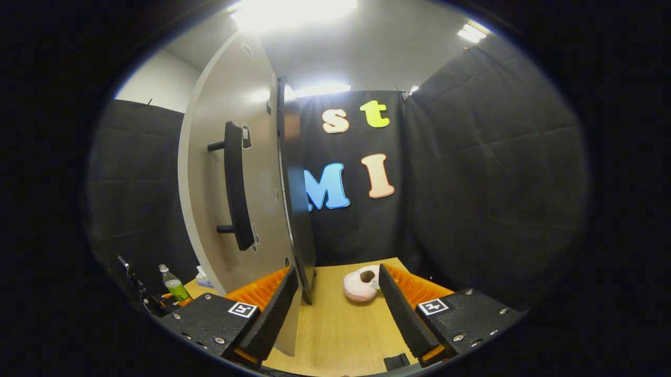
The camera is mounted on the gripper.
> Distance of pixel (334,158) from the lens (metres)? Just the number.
1.060
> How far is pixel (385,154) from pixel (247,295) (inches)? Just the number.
43.6
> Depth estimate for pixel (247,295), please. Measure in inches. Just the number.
3.1
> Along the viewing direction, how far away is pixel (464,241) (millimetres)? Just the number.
585
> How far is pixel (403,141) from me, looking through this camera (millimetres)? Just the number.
1057
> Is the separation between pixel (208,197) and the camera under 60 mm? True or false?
False.
